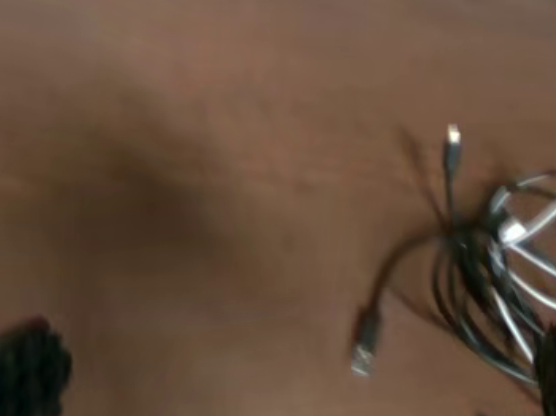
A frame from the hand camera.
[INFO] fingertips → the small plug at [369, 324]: 10.4 in.
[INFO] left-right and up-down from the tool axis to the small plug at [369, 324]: Right: 1.7 in / down: 6.8 in.
